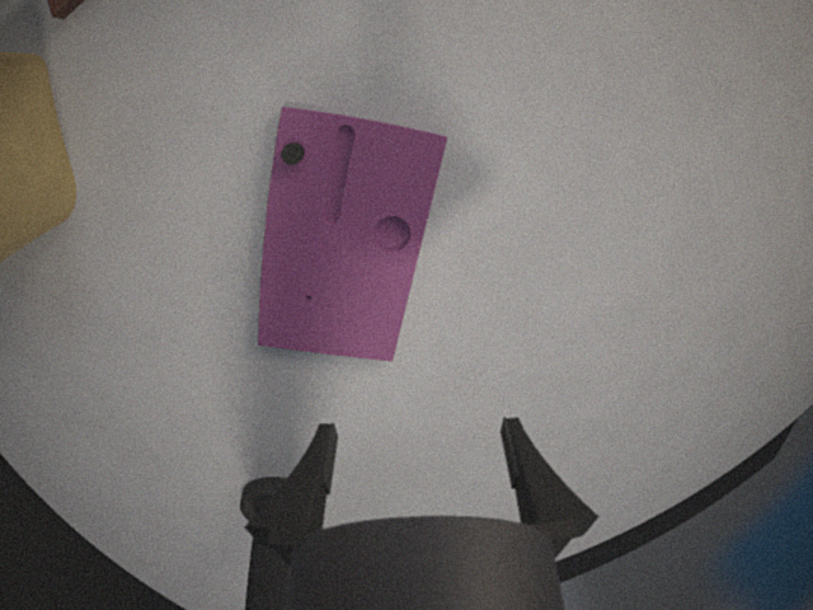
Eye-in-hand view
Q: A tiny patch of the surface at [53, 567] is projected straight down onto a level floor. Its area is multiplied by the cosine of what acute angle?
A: 90°
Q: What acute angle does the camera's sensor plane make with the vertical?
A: 62°
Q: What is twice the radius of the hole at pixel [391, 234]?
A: 24 mm
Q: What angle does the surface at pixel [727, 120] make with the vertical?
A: 90°
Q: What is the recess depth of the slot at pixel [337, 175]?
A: 3 mm
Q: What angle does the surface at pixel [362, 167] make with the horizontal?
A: 0°
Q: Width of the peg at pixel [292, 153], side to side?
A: 13 mm
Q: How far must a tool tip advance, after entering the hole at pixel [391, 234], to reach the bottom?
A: 5 mm
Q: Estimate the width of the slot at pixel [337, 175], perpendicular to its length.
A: 11 mm
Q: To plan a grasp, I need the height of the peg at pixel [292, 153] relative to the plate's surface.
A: 7 mm
